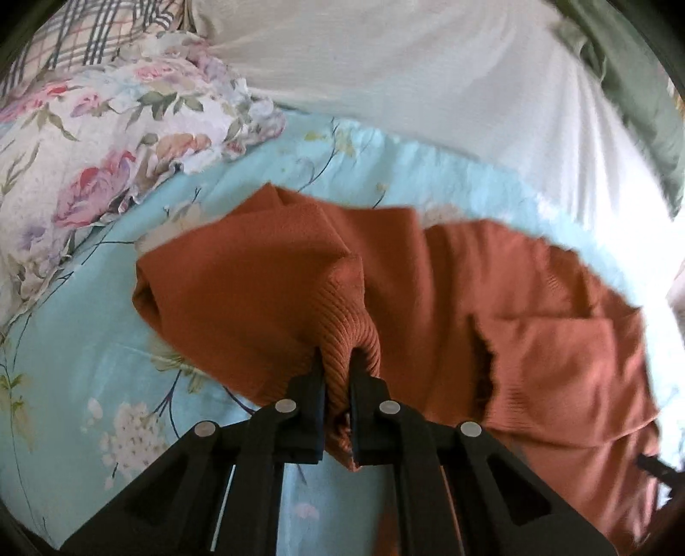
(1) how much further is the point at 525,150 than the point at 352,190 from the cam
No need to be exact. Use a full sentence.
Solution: Taking the point at 352,190 as the reference, the point at 525,150 is farther away by 44 mm.
